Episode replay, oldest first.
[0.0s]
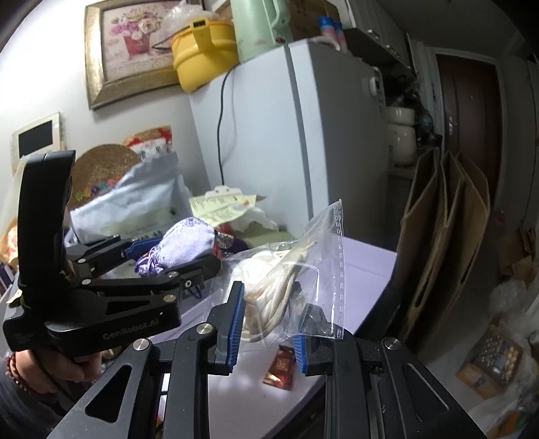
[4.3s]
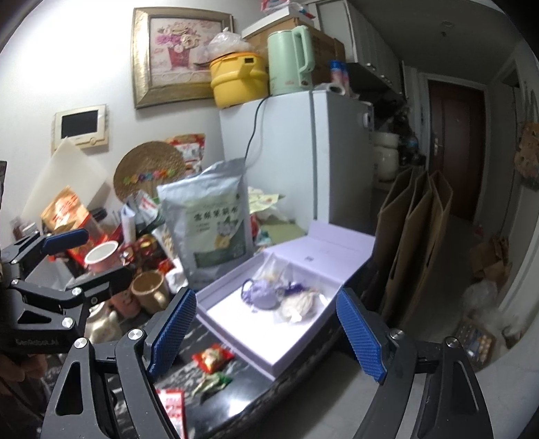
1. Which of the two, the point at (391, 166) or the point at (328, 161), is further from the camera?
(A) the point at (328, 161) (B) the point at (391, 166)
B
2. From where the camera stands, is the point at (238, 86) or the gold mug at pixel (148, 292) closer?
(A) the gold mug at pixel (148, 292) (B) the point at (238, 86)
A
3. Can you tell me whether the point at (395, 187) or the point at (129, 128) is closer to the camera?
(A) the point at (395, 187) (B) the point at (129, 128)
B
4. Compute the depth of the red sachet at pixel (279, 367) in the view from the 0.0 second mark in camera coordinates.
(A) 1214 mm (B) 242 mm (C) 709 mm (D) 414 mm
B
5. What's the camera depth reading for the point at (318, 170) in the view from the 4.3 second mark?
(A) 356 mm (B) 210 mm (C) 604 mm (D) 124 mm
C
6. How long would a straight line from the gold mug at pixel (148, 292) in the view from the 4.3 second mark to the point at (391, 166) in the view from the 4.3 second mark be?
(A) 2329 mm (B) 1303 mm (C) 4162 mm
B
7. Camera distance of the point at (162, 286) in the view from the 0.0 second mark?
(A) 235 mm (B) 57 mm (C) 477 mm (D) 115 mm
D
